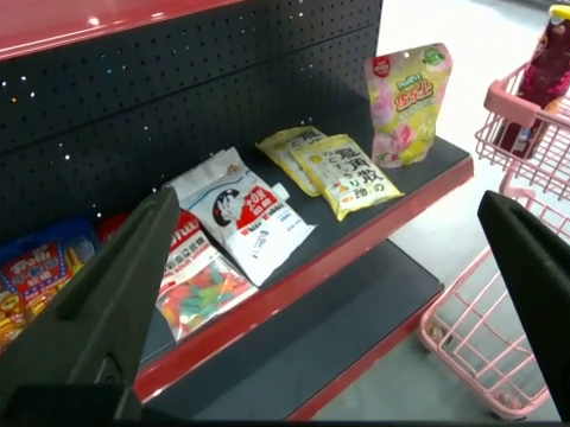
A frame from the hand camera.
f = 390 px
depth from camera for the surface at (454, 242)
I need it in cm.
roughly 113.9 centimetres
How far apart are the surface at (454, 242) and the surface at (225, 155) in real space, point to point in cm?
roughly 81.3 centimetres
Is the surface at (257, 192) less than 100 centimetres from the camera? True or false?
true
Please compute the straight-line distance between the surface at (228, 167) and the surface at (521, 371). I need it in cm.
roughly 78.9 centimetres
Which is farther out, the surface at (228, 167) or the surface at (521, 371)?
the surface at (521, 371)
